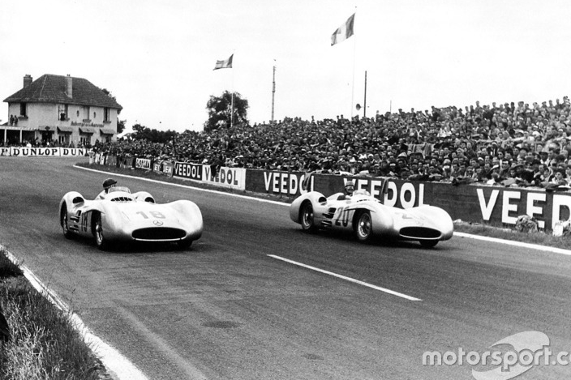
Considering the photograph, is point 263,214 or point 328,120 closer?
point 263,214

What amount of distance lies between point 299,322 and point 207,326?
2.74 feet

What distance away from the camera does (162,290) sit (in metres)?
7.74

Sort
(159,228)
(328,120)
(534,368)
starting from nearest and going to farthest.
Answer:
(534,368), (159,228), (328,120)

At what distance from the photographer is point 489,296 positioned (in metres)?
7.64

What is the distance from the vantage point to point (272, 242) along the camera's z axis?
40.1 ft

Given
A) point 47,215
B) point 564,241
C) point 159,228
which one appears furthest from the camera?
point 47,215

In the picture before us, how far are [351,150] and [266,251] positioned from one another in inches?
630

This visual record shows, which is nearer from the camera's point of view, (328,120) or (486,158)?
(486,158)

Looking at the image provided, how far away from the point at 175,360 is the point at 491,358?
238 cm

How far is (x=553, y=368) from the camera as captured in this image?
5.03 m

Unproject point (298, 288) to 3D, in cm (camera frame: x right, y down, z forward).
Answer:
(14, 113, 795)

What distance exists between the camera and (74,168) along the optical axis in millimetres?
43487

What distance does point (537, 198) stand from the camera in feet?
48.3

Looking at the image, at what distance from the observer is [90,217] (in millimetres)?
11327

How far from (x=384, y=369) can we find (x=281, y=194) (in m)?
20.7

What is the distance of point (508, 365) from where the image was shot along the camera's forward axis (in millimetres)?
5105

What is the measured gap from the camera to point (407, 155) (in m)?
22.4

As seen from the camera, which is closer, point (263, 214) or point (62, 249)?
point (62, 249)

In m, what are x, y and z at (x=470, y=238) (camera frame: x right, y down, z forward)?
(3.81, 1.01, 14.25)

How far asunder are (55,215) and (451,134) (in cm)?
1258

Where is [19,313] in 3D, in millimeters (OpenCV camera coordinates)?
(-2135, 994, 5570)

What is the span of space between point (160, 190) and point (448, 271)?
20519 mm
